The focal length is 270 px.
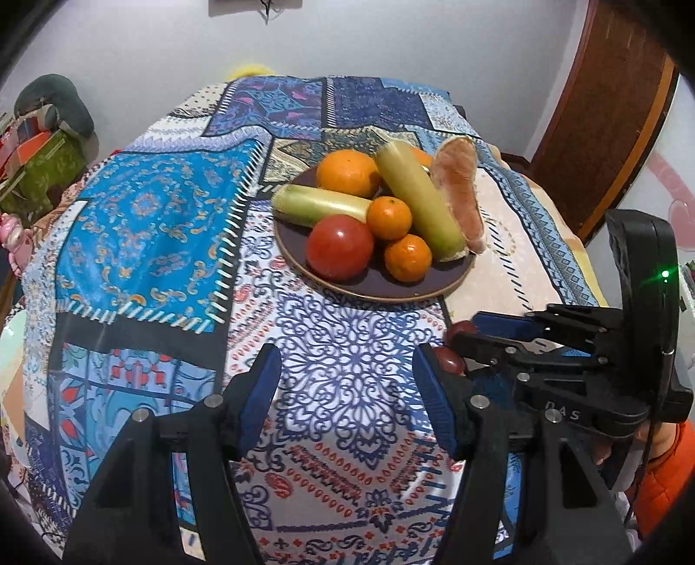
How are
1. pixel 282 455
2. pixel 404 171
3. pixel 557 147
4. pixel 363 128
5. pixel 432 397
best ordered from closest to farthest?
pixel 432 397 < pixel 282 455 < pixel 404 171 < pixel 363 128 < pixel 557 147

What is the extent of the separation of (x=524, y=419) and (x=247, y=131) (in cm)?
40.4

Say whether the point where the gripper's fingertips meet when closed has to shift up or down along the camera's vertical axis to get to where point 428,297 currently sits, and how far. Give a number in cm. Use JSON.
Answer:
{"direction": "up", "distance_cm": 2.2}

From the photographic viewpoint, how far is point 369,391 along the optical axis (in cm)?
16.2

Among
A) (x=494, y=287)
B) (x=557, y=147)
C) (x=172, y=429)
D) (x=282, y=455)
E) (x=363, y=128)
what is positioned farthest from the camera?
(x=557, y=147)

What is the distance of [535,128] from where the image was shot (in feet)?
4.90

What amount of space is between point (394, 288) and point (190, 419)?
16.7cm

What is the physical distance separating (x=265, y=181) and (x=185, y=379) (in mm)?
223

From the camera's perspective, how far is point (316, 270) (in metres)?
0.19

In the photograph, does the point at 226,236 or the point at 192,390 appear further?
the point at 226,236

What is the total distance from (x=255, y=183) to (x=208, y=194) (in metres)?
0.06

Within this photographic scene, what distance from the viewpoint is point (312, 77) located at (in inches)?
39.39

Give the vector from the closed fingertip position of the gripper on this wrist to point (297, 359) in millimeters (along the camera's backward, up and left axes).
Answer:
(-40, -18, 34)

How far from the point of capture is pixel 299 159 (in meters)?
0.31

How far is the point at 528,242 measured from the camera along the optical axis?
0.28 metres

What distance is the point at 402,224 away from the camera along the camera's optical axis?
0.612ft

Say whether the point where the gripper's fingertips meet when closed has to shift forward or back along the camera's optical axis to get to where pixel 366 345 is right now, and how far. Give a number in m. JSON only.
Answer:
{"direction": "forward", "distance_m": 0.050}

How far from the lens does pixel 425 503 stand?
111 mm

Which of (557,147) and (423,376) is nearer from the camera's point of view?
(423,376)

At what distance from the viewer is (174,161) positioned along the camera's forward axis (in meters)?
0.27

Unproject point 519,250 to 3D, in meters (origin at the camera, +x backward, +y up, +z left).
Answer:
(-0.266, 0.034, -0.201)

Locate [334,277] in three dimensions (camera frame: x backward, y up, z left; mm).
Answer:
(-189, 2, 10)

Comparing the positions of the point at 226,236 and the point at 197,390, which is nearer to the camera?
the point at 197,390

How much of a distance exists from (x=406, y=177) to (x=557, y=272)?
236 mm

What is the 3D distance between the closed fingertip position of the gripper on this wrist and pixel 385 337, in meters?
0.06

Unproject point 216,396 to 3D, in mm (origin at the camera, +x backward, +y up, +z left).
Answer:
(-74, -38, 43)

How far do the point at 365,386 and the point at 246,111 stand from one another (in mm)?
413
